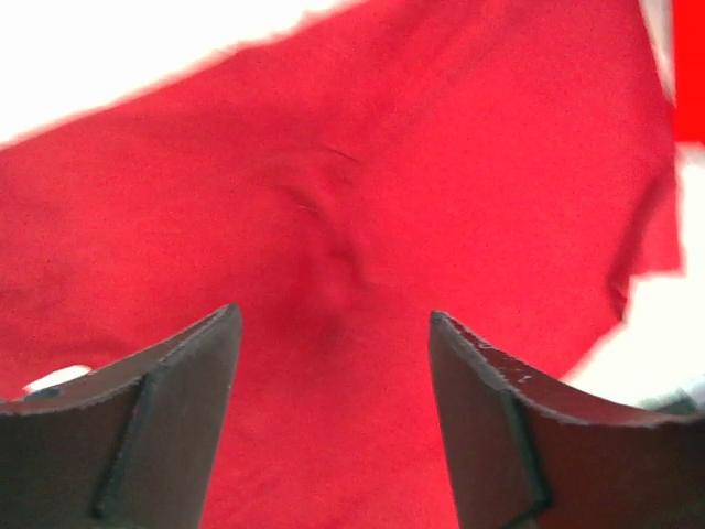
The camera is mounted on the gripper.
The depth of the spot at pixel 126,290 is 10.7 inches.
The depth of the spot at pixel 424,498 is 14.5 inches.
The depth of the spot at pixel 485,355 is 3.9 inches.
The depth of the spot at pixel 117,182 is 10.6 inches.
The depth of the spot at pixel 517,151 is 15.2 inches.
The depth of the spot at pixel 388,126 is 13.2 inches.
